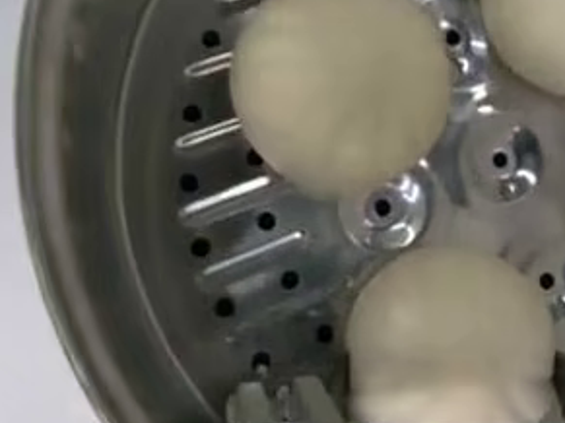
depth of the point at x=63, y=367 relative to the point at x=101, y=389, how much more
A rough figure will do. About 17 cm.
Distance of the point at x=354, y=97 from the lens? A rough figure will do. About 20 cm.
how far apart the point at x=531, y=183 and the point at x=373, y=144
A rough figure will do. About 8 cm, straight-line.
